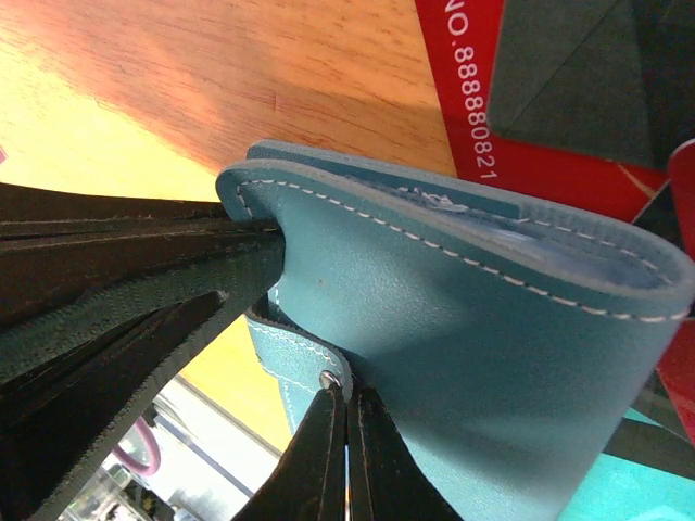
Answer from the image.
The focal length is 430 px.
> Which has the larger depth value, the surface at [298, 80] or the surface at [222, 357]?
surface at [222, 357]
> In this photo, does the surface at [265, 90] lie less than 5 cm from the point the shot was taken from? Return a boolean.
False
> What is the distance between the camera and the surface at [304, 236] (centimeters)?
7.9
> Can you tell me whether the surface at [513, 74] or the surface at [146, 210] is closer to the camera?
surface at [513, 74]
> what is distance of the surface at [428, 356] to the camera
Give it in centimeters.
7.2
